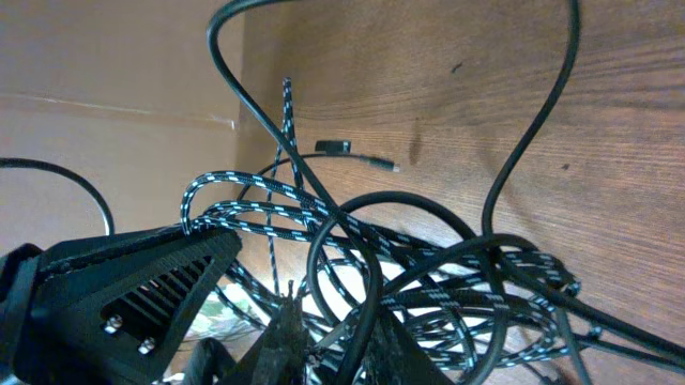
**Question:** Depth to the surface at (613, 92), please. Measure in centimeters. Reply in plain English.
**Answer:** The estimated depth of the surface at (613, 92) from the camera is 20 cm.

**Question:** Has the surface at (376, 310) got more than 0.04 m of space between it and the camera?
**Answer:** Yes.

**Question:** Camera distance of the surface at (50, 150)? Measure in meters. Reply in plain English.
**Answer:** The estimated depth of the surface at (50, 150) from the camera is 0.65 m.

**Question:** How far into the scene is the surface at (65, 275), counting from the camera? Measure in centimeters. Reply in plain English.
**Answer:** Measured from the camera, the surface at (65, 275) is 14 cm away.

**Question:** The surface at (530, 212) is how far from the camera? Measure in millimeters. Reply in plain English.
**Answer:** The camera sees the surface at (530, 212) at a depth of 239 mm.

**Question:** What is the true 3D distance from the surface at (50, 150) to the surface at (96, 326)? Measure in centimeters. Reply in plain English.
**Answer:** A string stretched from the surface at (50, 150) to the surface at (96, 326) would measure 69 cm.

